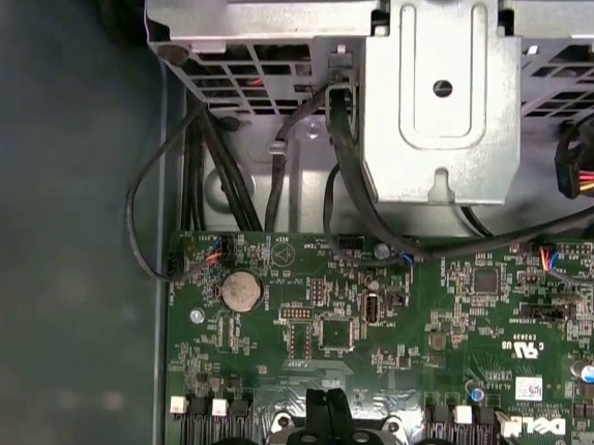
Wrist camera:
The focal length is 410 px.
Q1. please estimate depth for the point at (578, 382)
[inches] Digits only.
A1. 7.7

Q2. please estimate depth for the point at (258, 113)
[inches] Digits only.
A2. 8.5

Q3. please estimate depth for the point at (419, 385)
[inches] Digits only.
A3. 7.9

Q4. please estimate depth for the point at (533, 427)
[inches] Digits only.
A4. 7.7

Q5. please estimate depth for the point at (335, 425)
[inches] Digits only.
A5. 4.8

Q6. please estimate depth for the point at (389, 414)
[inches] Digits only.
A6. 8.0

